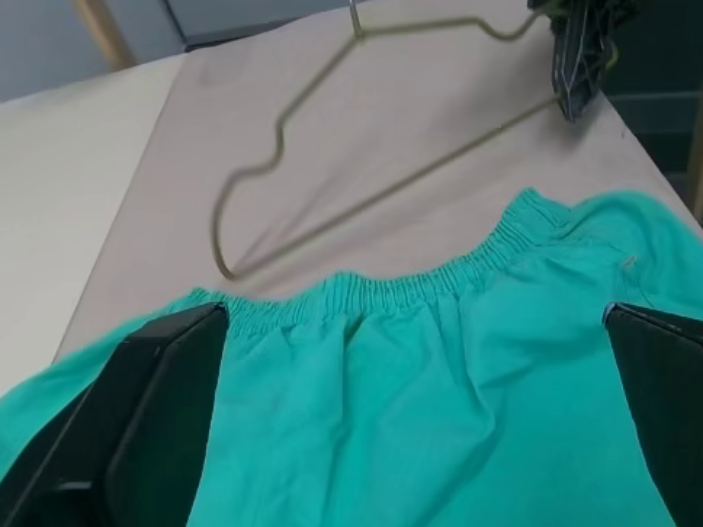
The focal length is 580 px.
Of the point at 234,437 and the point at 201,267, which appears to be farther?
the point at 201,267

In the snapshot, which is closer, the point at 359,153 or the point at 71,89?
the point at 359,153

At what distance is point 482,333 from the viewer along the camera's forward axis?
0.814 ft

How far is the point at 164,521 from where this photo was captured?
7.2 cm

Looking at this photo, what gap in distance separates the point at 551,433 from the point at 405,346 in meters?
0.075

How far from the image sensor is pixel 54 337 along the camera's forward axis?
0.366 metres

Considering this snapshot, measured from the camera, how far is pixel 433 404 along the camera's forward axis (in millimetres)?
240

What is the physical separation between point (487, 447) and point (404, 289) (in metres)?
0.097

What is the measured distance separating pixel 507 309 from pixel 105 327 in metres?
0.249

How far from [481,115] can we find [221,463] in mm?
304

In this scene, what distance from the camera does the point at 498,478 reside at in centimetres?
21.7

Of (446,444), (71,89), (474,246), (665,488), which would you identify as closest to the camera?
(665,488)

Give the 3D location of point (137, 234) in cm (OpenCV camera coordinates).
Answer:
(-16.0, -2.1, 42.7)

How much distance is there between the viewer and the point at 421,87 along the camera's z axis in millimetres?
473

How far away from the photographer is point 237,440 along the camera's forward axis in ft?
0.806

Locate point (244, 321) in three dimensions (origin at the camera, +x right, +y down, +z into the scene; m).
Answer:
(-0.059, 0.032, 0.310)

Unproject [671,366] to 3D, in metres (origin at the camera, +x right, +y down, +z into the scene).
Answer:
(0.047, 0.015, 0.082)

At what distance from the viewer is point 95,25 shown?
2.353ft

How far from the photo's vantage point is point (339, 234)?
361mm

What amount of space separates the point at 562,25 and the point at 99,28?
59.5cm

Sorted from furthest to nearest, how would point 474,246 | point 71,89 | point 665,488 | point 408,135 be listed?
point 71,89, point 408,135, point 474,246, point 665,488

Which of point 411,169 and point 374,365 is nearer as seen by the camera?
point 374,365

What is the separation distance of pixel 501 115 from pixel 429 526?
29.9 cm
